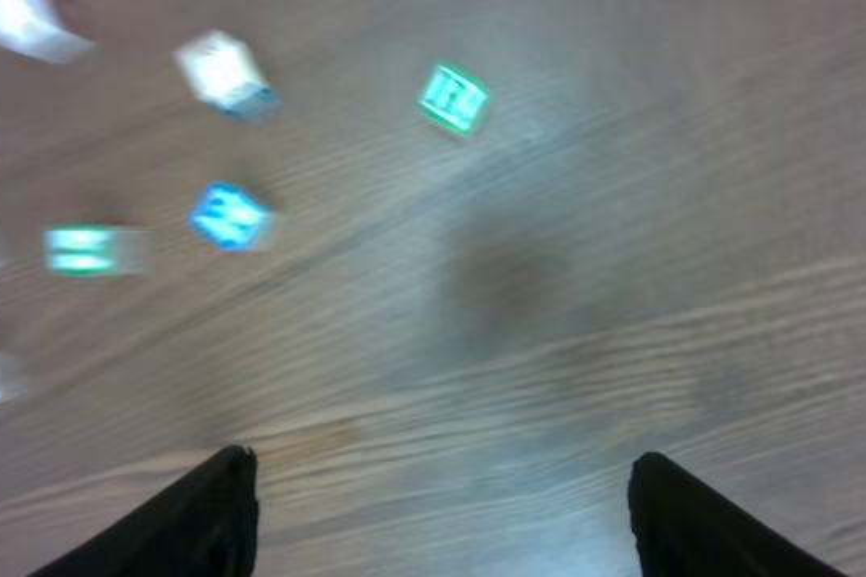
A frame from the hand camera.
the white-faced cube at <40, 37> relative to gripper: Left 24.1cm, up 7.8cm, forward 25.4cm
side shift to align with the blue top cube at <230, 218>: Left 13.4cm
remaining gripper advance to the blue top cube at <230, 218>: 21.6cm
